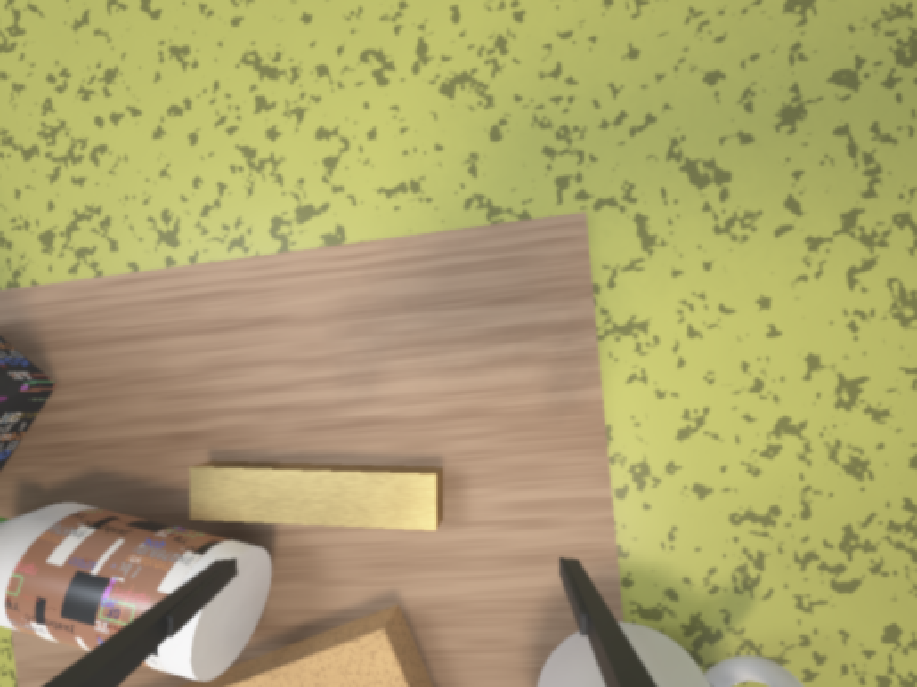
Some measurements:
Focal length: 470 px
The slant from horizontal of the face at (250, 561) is 90°.
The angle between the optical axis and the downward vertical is 10°.
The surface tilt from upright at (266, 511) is 90°.
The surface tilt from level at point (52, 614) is 6°.
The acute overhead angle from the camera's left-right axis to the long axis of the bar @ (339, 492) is 0°.
